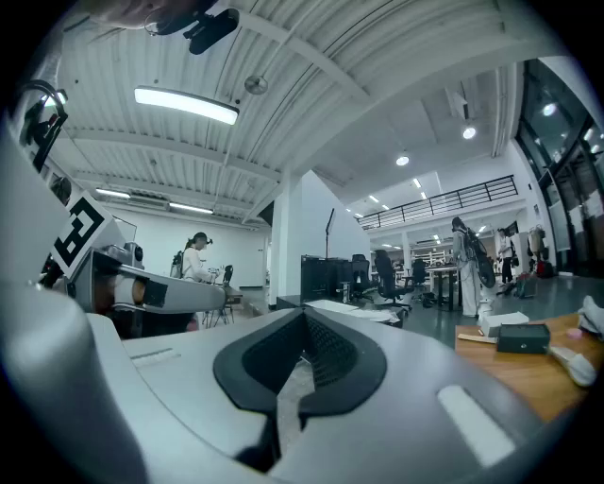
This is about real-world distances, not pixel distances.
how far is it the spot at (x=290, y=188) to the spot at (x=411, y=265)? Best guess: 5.64 meters.
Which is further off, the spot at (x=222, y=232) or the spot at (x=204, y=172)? The spot at (x=222, y=232) is deeper.
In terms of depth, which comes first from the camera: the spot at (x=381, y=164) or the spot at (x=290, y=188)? I'd say the spot at (x=290, y=188).
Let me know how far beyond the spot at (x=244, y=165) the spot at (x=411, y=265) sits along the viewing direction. Estimated 2.81 meters.
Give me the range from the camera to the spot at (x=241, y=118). Estimated at 1.26 meters.
